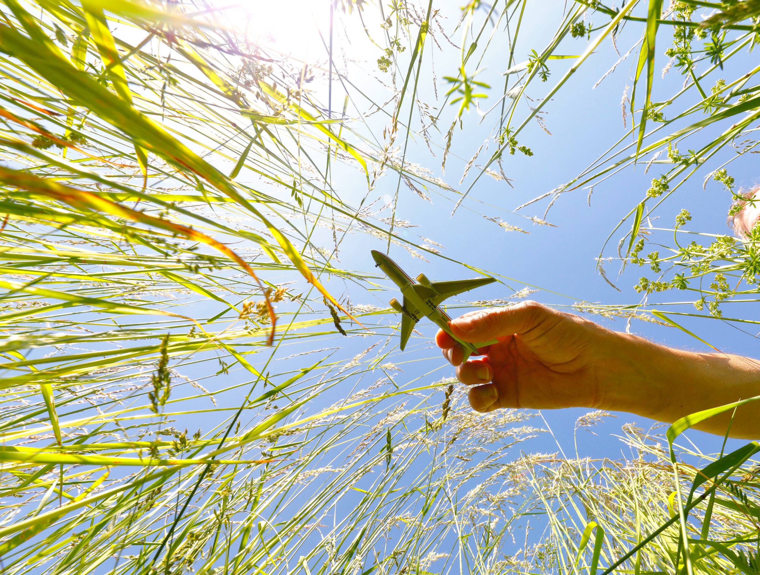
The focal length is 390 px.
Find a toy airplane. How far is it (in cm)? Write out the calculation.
Pixel: (427, 300)
Edge pixels: (372, 257), (494, 343)
Size in pixels = sqrt((494 - 372)**2 + (343 - 257)**2) = 149 px
True size ~ 9.5 cm
Distance = focal length * true size / size in pixels = 390 * 9.5 / 149 = 24.9 cm
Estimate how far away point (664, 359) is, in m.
0.299
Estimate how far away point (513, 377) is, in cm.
33.2
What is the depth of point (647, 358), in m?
0.302
